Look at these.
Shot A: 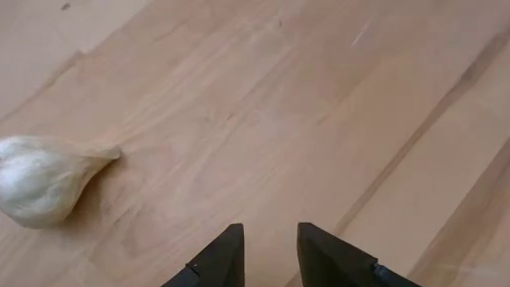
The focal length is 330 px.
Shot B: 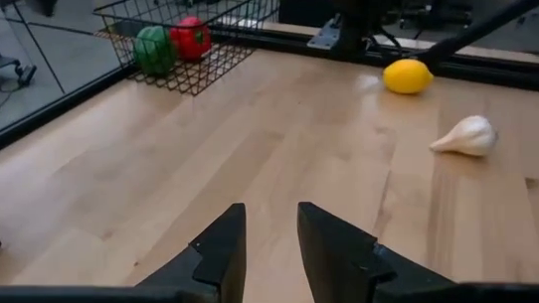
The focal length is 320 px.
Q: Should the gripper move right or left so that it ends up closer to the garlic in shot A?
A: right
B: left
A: B
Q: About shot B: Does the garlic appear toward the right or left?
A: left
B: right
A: B
